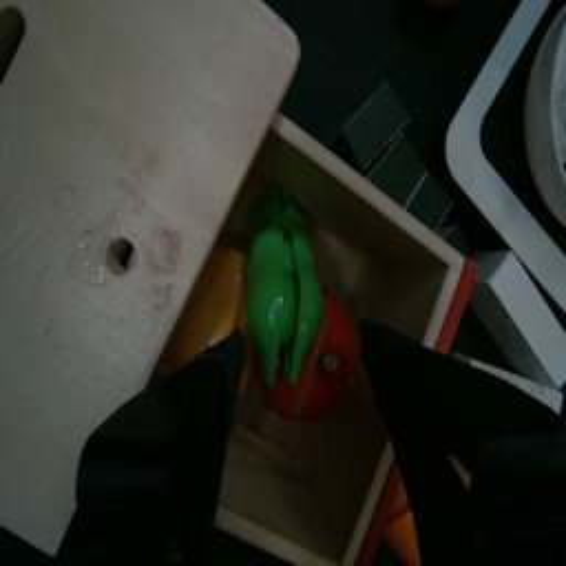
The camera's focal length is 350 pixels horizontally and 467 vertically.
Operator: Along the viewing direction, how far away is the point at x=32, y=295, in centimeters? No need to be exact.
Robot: 10 cm.
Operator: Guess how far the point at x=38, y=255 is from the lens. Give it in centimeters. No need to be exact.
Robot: 10 cm.
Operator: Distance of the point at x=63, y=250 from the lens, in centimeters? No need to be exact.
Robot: 11 cm.
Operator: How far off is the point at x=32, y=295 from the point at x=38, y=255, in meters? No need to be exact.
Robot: 0.01 m.
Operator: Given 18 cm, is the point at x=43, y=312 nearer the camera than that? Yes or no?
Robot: Yes.
